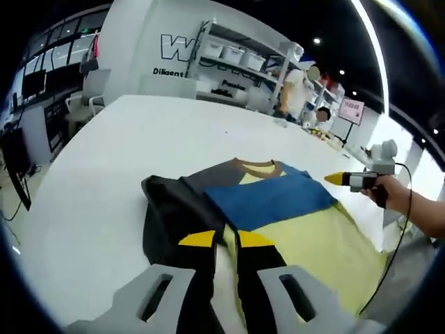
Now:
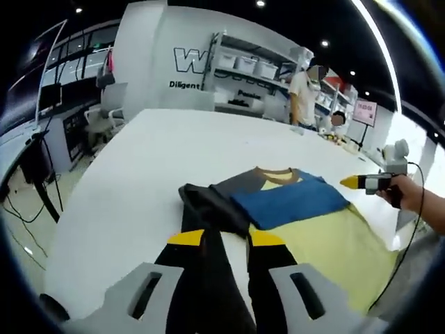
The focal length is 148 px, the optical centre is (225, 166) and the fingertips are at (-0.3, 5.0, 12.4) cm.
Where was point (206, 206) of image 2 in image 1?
[172, 202]
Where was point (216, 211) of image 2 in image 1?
[184, 208]
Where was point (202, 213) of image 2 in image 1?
[167, 211]
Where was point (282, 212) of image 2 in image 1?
[263, 210]
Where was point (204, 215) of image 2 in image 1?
[170, 214]
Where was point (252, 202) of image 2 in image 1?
[229, 198]
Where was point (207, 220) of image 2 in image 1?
[173, 220]
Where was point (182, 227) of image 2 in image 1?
[145, 228]
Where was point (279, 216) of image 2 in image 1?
[259, 215]
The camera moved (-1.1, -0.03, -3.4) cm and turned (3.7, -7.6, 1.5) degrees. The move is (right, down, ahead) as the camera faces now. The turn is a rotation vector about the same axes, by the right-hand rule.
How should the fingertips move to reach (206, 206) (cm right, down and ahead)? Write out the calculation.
Match in image 1: (172, 202)
Lens distortion: too large to triangulate
Estimated depth ≈ 20.7 cm
Right of the camera ≈ -2.8 cm
Down from the camera ≈ 5.7 cm
Offset = (right, down, depth) - fingertips = (-2.8, 5.7, 20.7) - (-0.3, 5.0, 12.4) = (-2.5, 0.7, 8.3) cm
Would the fingertips close on that exact spot? no
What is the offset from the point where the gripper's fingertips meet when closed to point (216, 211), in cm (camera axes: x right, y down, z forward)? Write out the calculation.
Match in image 1: (184, 208)
Lens distortion: small
With the camera's turn undone = (184, 208) rotated by (-3.7, 7.6, -1.5) degrees = (205, 218)
Shift in x = 205 - 216 = -11 px
Pixels from centre = 205 - 225 = -20 px
Depth = (focal length · move right - pixels from centre · move ahead) / shift = (148 · (-1.1) - (-20) · (-3.4)) / (-11) = (-162.8 - 68) / (-11) = -230.8 / (-11) = 21.0 cm
Right of the camera = (x - centre x) · depth / focal length = (216 - 225) · 21.0 / 148 = -1.3 cm
Down from the camera = (y - centre y) · depth / focal length = (211 - 166) · 21.0 / 148 = 6.4 cm
Offset = (right, down, depth) - fingertips = (-1.3, 6.4, 21.0) - (-0.3, 5.0, 12.4) = (-1.0, 1.4, 8.6) cm
Would the fingertips close on that exact spot? no
